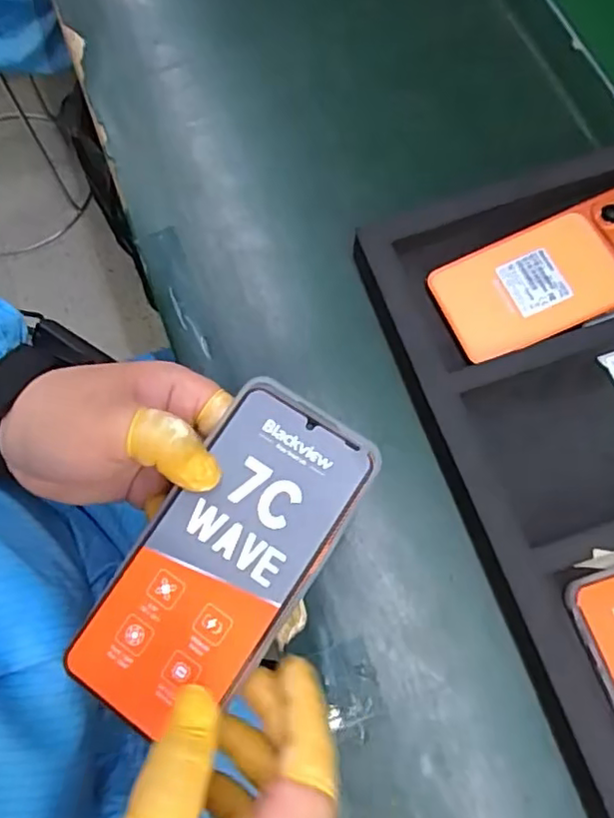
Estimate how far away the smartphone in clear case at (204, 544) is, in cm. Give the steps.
Opposite edges: (322, 413), (123, 719)
Physical size ~ 17.2 cm
Apparent size = sqrt((322 - 123)**2 + (719 - 413)**2) = 365 px
Focal length ~ 620 px
Depth = focal length * physical size / apparent size = 620 * 17.2 / 365 = 29.2 cm
